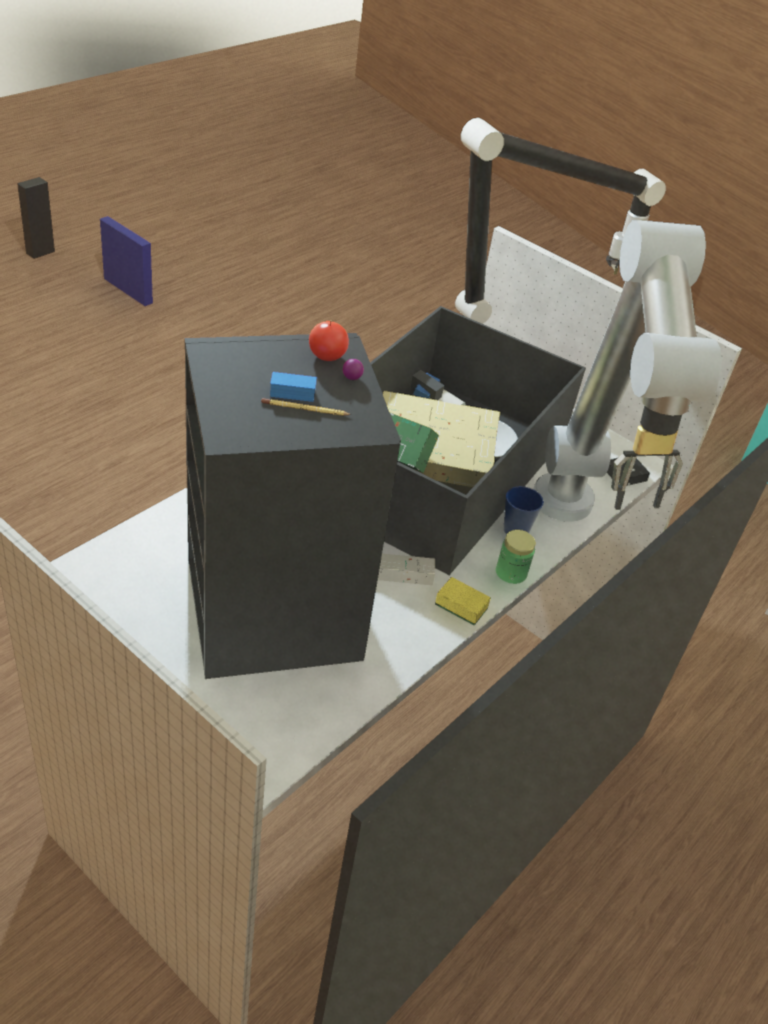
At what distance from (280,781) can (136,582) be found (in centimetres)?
53.9

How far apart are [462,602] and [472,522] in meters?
0.178

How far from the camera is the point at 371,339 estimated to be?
4.500m

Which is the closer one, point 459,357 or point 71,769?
point 71,769

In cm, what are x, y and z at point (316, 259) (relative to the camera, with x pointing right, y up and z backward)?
(-32.7, 122.3, -496.4)

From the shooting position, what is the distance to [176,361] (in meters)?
4.205

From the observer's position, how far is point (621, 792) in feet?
9.576

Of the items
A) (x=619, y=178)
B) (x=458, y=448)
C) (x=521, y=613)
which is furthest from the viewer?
(x=521, y=613)

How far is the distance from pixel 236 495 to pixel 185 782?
556mm

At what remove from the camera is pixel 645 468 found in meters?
2.477

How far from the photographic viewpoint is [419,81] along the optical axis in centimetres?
628.7

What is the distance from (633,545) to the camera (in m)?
2.873

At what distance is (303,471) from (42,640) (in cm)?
72.8

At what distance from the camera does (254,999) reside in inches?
93.65

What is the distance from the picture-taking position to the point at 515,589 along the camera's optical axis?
216.2 centimetres

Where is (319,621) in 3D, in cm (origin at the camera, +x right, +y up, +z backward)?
(-11.7, -19.9, -185.8)

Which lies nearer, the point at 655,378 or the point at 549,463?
the point at 655,378
